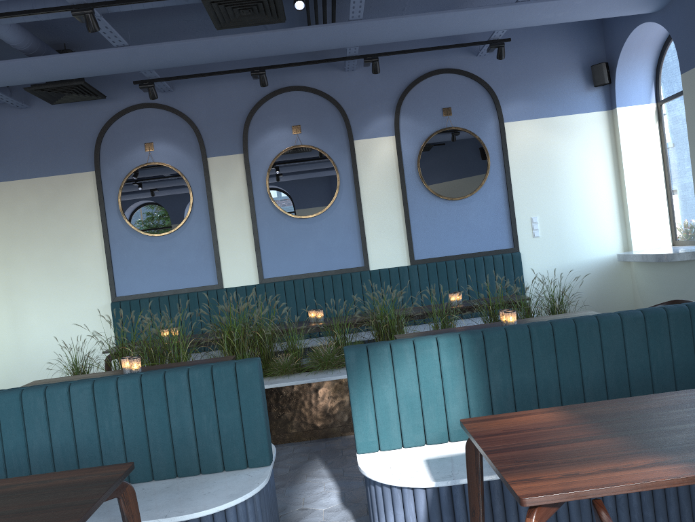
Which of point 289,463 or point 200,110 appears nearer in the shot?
point 289,463

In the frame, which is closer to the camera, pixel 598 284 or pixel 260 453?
pixel 260 453

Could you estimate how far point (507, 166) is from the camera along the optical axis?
7.07 metres

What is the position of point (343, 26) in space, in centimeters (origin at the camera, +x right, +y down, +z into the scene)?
(-4, -214, 550)

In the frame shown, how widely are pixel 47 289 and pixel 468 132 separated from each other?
522 cm

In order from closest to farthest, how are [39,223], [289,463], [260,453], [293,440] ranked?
[260,453] → [289,463] → [293,440] → [39,223]

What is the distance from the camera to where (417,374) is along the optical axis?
2.82 metres

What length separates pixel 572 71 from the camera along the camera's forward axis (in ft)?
23.3

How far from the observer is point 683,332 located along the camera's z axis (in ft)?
9.32

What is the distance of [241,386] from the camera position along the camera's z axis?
9.15 ft

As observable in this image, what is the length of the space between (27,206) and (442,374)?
5971 mm

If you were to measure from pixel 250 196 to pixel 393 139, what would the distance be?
1794mm

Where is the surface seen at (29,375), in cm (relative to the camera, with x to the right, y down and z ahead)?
(-369, 133, 698)

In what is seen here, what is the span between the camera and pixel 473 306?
18.6 ft

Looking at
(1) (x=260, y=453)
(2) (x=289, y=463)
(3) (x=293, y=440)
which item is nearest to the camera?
(1) (x=260, y=453)

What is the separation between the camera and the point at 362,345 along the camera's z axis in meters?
2.84

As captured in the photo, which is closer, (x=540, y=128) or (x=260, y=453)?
(x=260, y=453)

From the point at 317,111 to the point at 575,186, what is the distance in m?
3.17

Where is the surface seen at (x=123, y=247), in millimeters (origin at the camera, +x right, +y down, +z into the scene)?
(-2597, -154, 6989)

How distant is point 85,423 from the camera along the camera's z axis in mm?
2771

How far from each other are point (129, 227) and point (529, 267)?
471cm

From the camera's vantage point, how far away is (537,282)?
281 inches

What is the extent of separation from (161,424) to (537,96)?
5.96 meters
